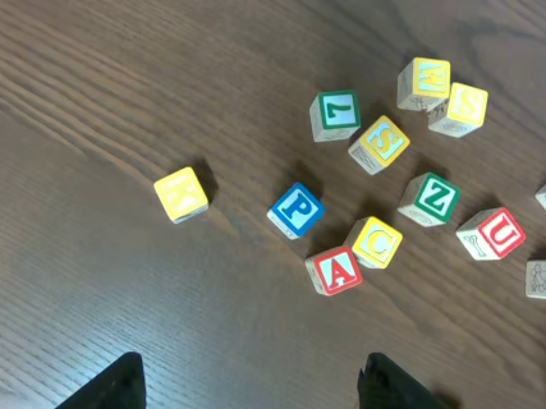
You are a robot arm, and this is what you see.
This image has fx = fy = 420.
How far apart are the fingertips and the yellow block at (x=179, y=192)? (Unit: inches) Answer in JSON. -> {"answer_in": 8.7}
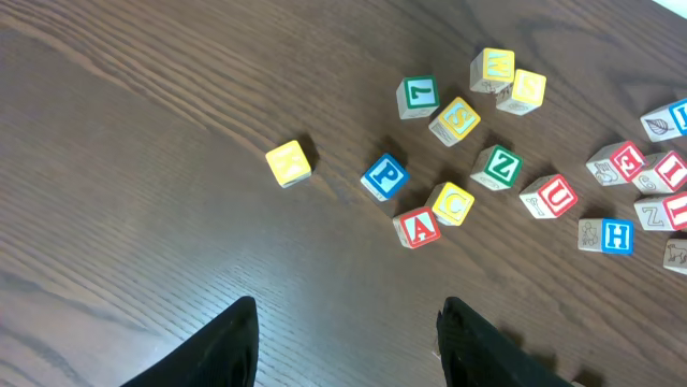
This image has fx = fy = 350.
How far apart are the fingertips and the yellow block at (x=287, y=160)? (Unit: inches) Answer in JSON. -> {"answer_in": 8.7}
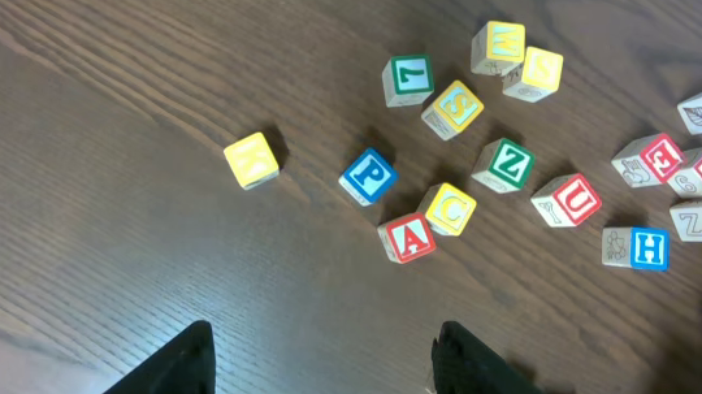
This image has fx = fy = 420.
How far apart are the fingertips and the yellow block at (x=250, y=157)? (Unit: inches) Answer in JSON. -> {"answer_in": 8.7}
